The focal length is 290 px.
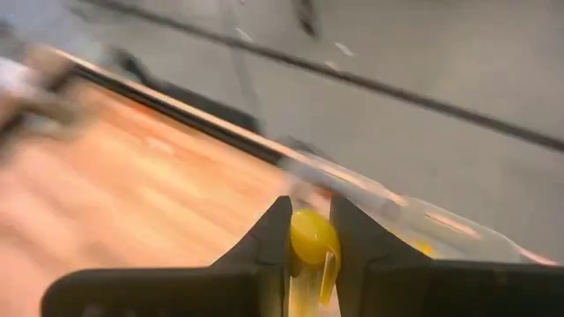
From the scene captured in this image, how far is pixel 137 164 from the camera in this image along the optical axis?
52.3cm

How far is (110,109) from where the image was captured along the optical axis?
1.975 feet

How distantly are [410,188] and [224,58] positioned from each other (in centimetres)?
142.1

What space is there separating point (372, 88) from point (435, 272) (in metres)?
1.743

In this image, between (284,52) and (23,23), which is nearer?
(284,52)

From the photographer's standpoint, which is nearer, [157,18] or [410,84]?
[410,84]

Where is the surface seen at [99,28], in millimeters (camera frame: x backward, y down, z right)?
(-2299, -1070, -1465)

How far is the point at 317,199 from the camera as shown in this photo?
44.4cm

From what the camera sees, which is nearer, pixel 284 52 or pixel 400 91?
pixel 400 91

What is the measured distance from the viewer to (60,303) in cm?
3.6

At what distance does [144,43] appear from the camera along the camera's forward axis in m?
2.126

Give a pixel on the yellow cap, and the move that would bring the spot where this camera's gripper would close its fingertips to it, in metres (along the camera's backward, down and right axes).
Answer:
(310, 238), offset (0.023, 0.005, -0.001)

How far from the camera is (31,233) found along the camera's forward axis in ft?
1.553

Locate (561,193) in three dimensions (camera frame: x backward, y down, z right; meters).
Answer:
(-1.228, 0.143, 1.222)

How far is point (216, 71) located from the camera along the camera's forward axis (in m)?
1.878

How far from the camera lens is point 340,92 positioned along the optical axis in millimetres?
1665

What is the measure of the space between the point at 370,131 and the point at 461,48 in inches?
33.40

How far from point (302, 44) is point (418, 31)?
0.752m
